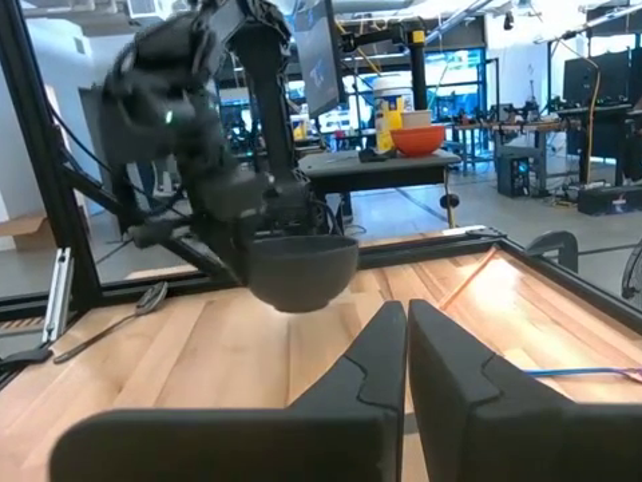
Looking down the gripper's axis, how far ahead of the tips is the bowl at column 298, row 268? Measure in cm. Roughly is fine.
About 34 cm along the axis.
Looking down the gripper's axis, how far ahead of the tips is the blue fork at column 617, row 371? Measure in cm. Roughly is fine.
About 25 cm along the axis.
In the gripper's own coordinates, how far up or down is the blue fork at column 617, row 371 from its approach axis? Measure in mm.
It's 205 mm down in the gripper's frame.
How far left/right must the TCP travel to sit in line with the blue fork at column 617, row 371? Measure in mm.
About 232 mm right, I think.
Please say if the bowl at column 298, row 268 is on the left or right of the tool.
The answer is left.
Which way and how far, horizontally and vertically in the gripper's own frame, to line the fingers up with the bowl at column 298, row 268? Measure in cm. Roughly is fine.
It's 8 cm left and 14 cm down in the gripper's frame.
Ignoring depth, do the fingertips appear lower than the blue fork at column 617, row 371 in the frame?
No.
